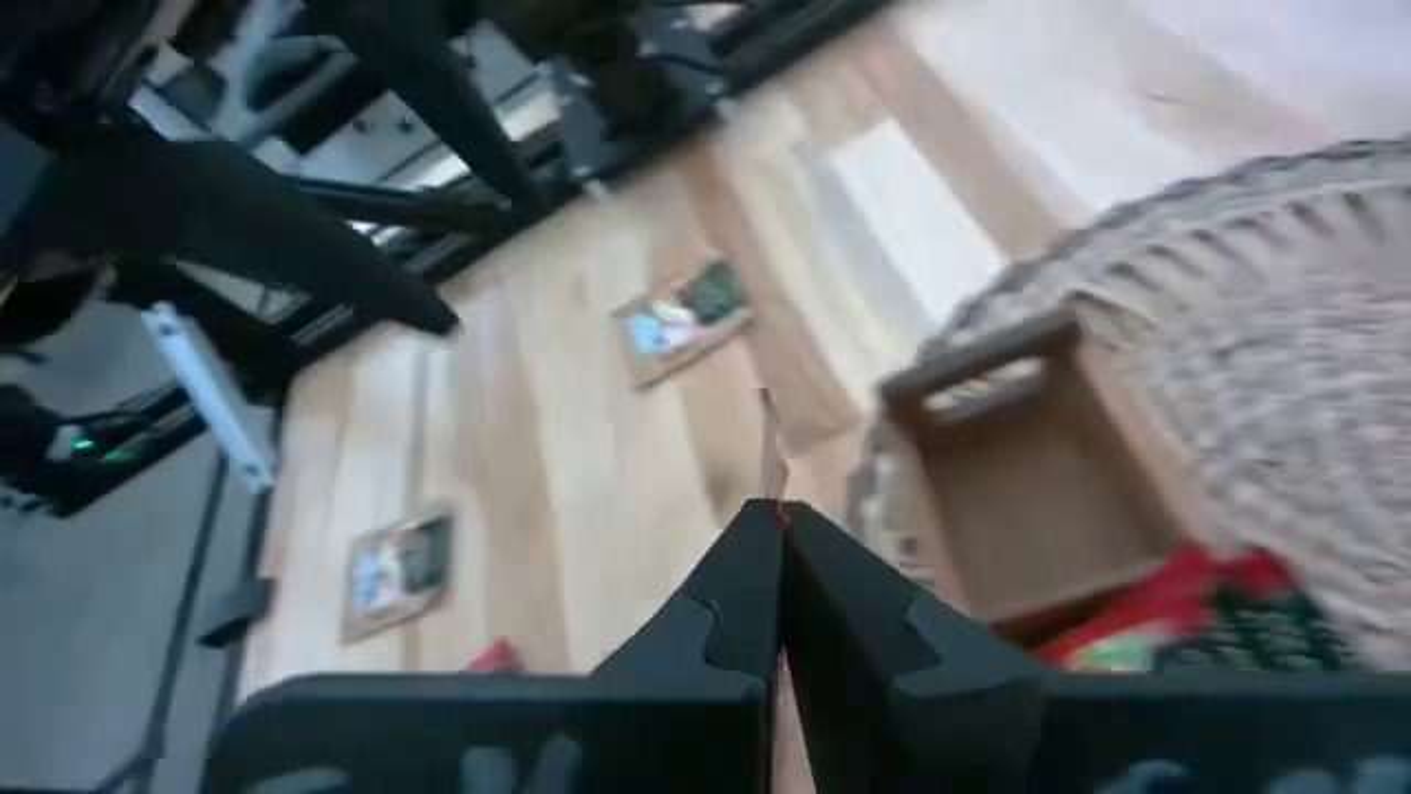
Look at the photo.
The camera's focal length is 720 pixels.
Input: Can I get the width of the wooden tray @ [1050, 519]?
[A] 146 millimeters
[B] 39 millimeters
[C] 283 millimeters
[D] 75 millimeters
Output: [D] 75 millimeters
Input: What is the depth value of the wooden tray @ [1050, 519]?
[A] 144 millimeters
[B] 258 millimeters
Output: [B] 258 millimeters
